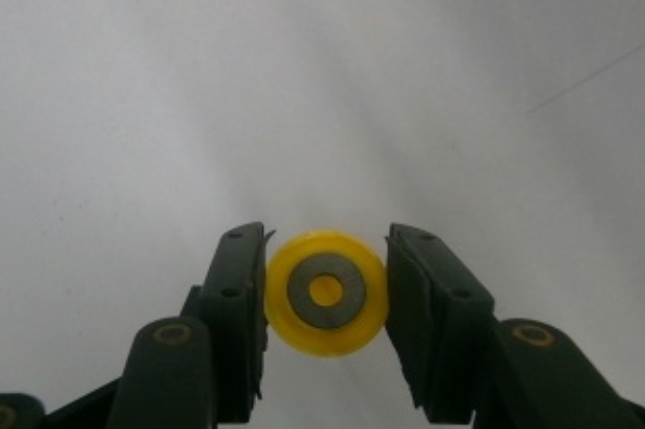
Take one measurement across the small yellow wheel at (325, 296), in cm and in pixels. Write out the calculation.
True span: about 2.4 cm
Endpoints: (325, 231), (325, 354)
Span in the image = 354 - 231 = 123 px
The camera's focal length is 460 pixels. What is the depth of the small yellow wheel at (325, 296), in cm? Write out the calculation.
Depth = focal length * true span / span in the image = 460 * 2.4 / 123 = 9.0 cm
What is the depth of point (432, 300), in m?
0.074
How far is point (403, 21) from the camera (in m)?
0.162
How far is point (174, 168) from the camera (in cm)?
16.1
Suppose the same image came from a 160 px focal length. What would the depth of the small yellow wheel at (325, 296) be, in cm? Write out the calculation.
Depth = focal length * true span / span in the image = 160 * 2.4 / 123 = 3.1 cm
